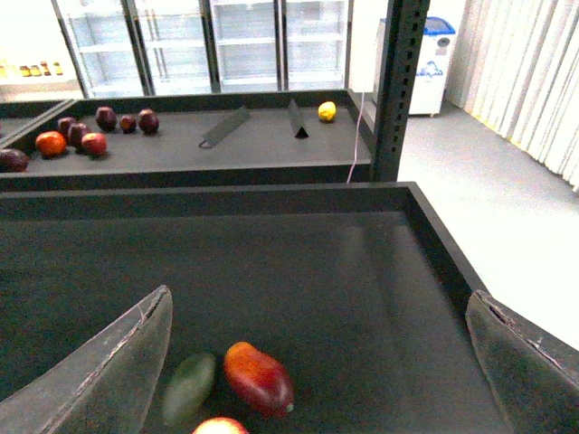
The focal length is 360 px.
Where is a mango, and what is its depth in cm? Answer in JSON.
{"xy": [259, 378], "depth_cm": 46.0}
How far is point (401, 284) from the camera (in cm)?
67.4
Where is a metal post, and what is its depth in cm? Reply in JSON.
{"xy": [398, 91], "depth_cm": 74.4}
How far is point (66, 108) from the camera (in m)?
1.426
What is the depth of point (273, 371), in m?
0.468
